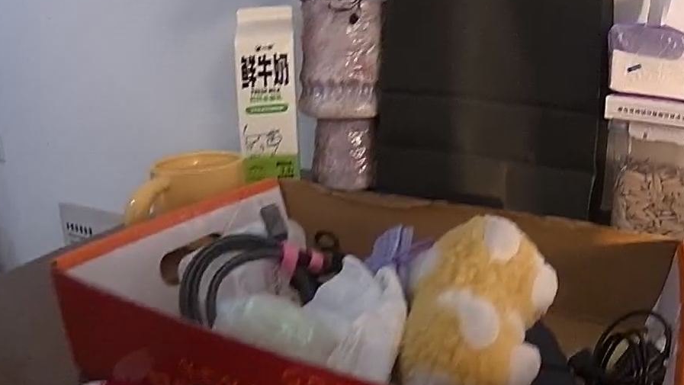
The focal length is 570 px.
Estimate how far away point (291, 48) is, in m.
0.643
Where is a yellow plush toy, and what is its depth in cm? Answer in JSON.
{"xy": [484, 282], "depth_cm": 25.1}
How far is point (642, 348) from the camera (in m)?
0.274
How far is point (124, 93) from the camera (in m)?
1.013
